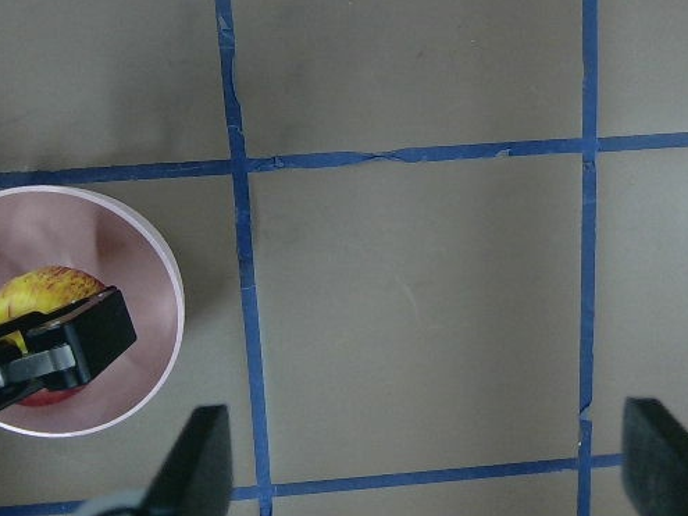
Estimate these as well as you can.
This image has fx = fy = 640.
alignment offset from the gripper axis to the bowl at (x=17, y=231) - 24 cm left, 0 cm up
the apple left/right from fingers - 19 cm left
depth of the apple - 35 cm
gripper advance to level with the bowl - 26 cm
